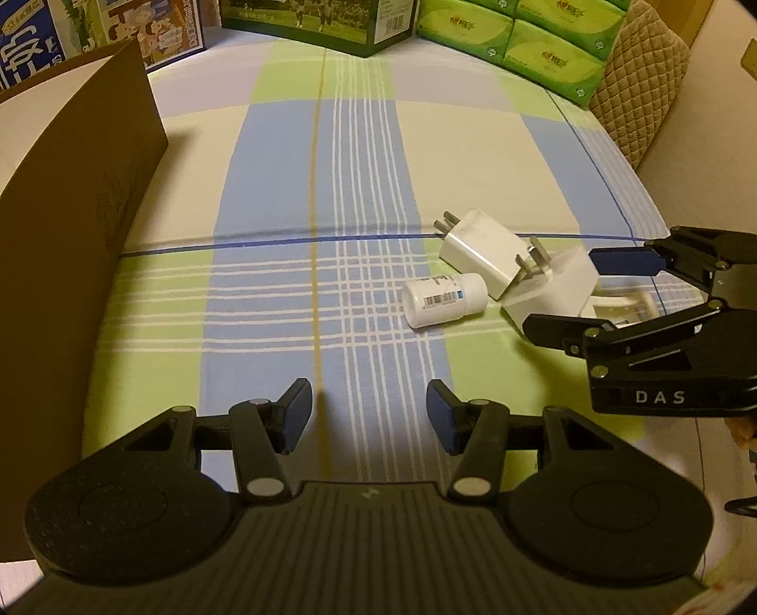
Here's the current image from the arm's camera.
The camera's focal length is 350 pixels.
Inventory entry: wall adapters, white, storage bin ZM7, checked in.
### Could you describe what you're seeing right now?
I see a table with a checked cloth, a few white plug-in adapters, a brown cardboard box on the left, green packs at the back, and a black gripper marked DAS on the right.

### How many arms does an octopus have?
An octopus has eight arms.

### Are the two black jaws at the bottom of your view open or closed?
They are open, with a clear gap between them.

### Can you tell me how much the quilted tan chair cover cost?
I can't tell what it cost just from looking at it.

### Before I do anything, I need to know how wide the small pill bottle located at (443, 303) is. I need it in inches.
My estimate is 1.1 inches.

### From the camera's point of view, is the green milk carton case located at (321, 23) or the small pill bottle located at (443, 303) farther away?
My answer is the green milk carton case.

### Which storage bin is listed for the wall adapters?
Bin ZM7

